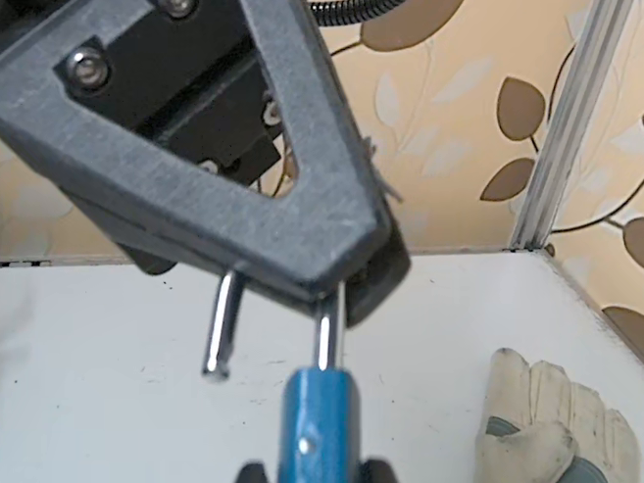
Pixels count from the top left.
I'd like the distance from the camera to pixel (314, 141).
10.2 centimeters
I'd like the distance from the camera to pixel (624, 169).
81.0 centimeters
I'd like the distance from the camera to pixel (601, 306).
85.9 centimeters
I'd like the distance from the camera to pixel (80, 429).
54.6 centimeters
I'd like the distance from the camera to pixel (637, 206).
79.8 centimeters
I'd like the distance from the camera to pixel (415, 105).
80.7 centimeters
